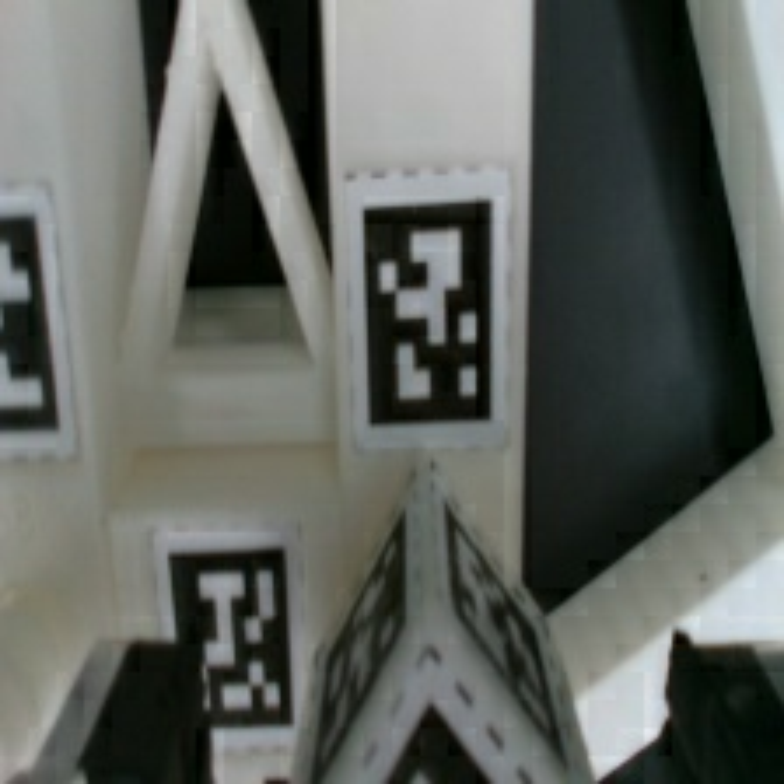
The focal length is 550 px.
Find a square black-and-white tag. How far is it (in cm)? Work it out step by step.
Location: (428, 250)
Endpoints: (351, 309), (505, 309)
Size in the image = 505 - 351 = 154 px
Actual size ≈ 2.4 cm
Distance = focal length * actual size / size in the image = 550 * 2.4 / 154 = 8.6 cm
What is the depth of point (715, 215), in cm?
18.1
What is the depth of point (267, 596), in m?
0.10
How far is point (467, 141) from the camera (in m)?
0.08
